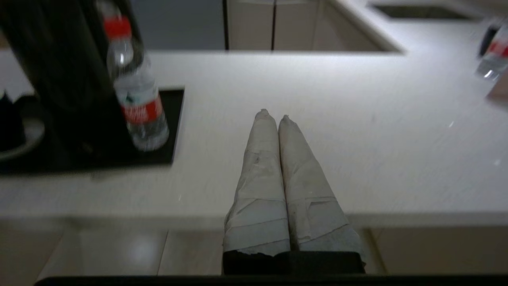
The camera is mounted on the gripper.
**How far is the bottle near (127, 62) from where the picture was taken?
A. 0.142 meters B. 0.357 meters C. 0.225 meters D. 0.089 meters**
B

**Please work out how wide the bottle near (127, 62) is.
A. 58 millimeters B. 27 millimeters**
A

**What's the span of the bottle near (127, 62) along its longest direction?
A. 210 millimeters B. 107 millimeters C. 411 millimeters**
A

